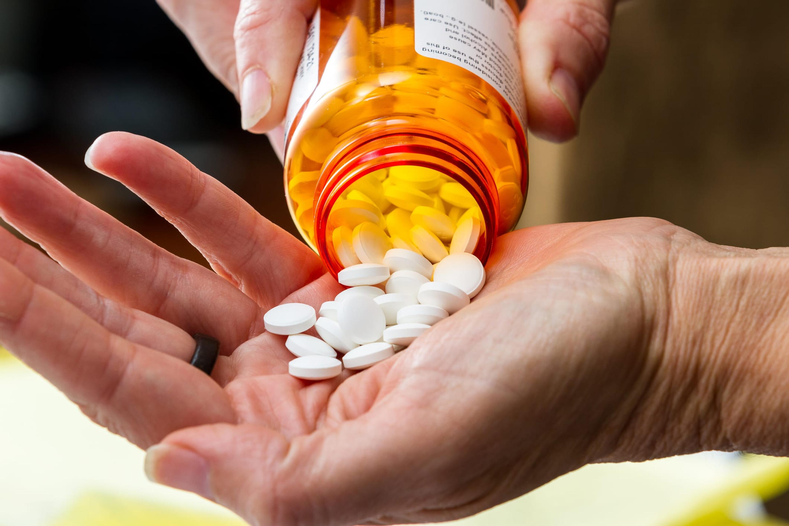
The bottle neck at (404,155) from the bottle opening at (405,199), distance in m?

0.020 m

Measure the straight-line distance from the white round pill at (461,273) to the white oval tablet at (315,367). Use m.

0.043 m

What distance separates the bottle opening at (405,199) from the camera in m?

0.227 m

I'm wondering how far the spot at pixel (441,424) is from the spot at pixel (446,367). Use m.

0.010 m

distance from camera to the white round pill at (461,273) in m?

0.218 m

